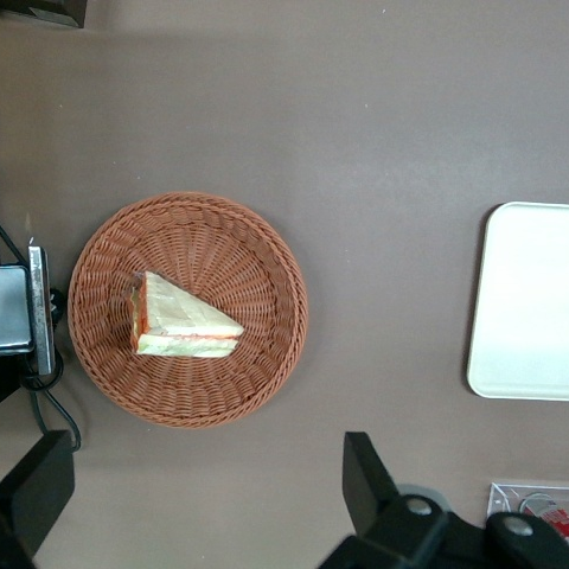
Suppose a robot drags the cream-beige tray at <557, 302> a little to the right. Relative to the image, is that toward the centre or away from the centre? away from the centre
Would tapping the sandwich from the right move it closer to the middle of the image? no
